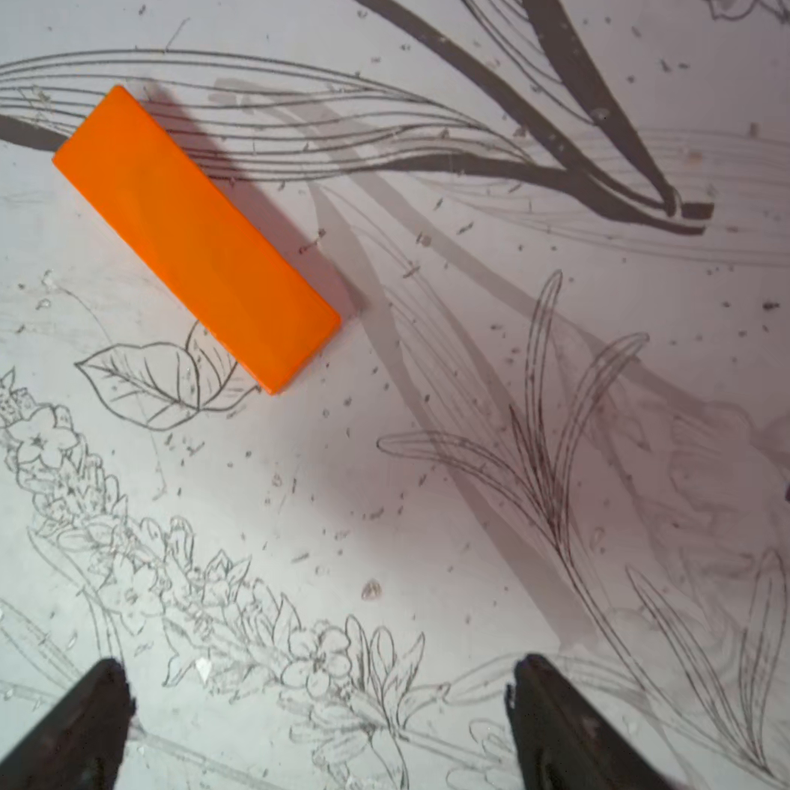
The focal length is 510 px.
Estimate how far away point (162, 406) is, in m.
0.158
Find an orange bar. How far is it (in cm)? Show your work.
Position in the image: (204, 248)
Edge pixels: (83, 121), (308, 359)
Span in the image = √((308 − 83)² + (359 − 121)²) = 328 px
Actual span ≈ 8.9 cm
Distance = focal length × actual span ÷ span in the image = 510 × 8.9 ÷ 328 = 13.8 cm
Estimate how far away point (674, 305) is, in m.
0.151
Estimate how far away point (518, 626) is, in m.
0.155
